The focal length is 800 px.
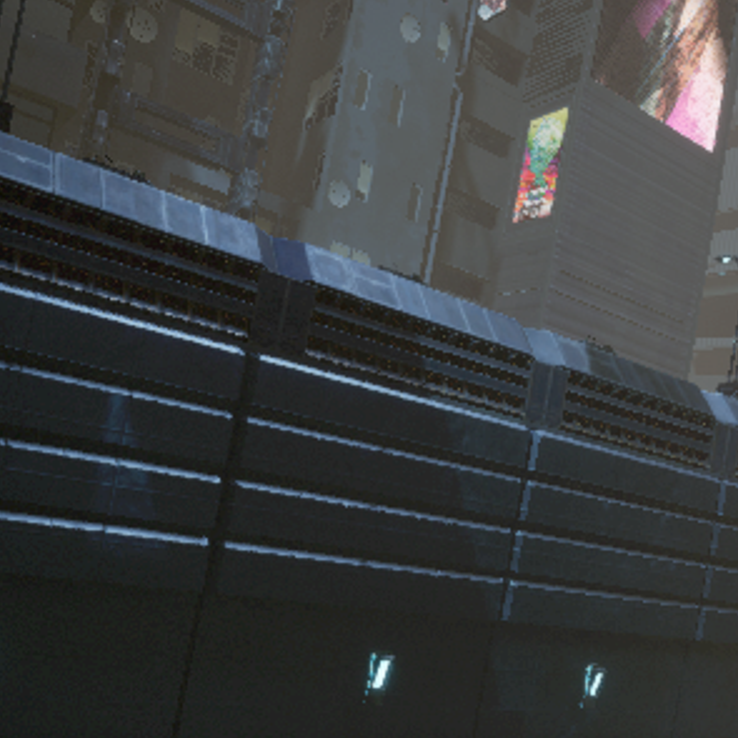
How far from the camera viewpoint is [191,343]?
11.2 m

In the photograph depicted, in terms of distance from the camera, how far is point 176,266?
37.9 ft

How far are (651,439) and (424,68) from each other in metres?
17.8

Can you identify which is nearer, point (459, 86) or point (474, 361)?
point (474, 361)

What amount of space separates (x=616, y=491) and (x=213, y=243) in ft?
31.3

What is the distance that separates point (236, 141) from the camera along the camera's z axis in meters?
23.6

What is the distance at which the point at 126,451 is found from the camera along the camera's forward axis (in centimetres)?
1062

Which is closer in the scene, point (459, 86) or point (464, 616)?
point (464, 616)

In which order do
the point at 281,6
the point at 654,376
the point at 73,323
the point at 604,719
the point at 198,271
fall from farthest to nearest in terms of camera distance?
the point at 281,6, the point at 654,376, the point at 604,719, the point at 198,271, the point at 73,323

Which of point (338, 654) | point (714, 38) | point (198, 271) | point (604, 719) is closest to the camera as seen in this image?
point (198, 271)

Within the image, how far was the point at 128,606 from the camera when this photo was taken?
10684 millimetres

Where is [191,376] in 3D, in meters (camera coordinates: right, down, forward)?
(-2.55, 0.14, 11.15)

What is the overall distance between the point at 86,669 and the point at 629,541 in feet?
36.6

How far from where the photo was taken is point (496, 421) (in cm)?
1460

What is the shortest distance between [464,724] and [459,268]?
70.6 ft

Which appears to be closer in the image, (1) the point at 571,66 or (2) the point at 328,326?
(2) the point at 328,326

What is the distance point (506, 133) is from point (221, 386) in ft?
86.4

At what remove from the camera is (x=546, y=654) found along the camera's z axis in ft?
51.0

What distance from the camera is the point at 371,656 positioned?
13.1m

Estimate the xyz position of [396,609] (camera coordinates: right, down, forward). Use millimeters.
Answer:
(419, 4056, 13175)

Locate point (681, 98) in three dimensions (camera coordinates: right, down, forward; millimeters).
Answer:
(14208, -12254, 40505)

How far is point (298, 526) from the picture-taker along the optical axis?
39.7 feet

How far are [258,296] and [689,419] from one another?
36.8ft
